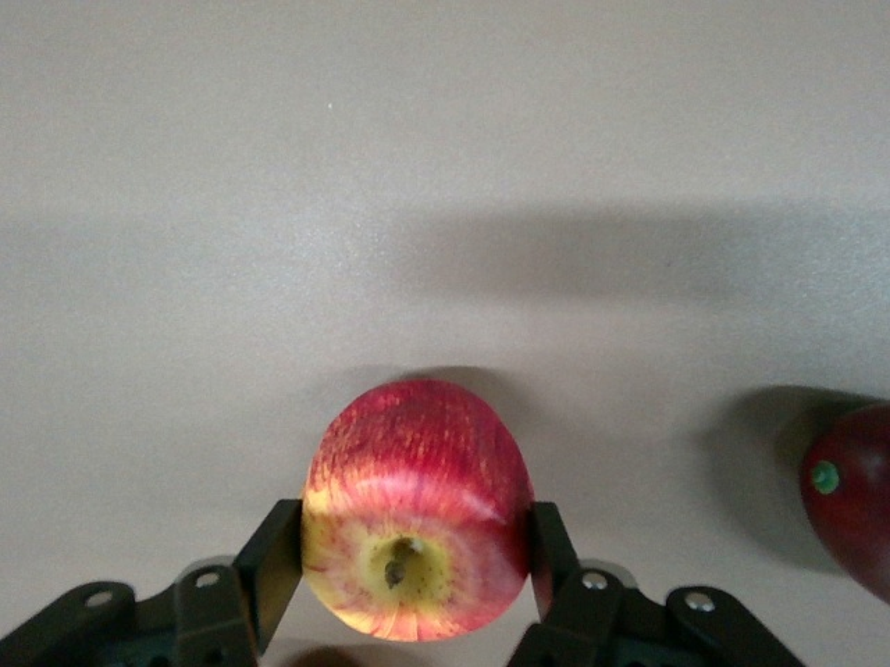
Am I right that the apple at pixel [419, 496] is wider than 1 inch? Answer yes or no. yes
From this vantage point, how far off is the apple at pixel [419, 496]? A rough figure will do. 5 inches
